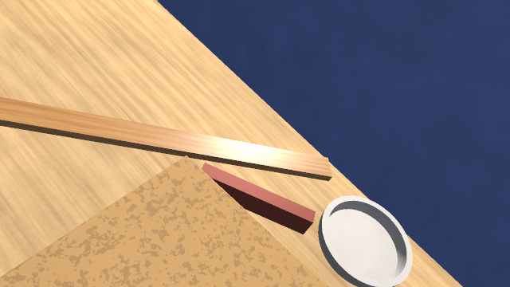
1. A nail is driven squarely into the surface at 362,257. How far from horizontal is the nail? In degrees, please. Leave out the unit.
90
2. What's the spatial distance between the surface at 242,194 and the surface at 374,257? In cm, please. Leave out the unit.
9
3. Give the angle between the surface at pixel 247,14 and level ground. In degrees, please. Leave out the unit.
90
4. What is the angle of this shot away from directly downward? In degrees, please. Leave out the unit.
45
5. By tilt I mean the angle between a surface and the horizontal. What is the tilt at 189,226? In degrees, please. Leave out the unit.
0
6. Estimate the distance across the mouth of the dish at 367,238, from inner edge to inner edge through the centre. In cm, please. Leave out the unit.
5
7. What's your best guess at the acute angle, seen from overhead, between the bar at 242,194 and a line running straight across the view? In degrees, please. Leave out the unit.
15
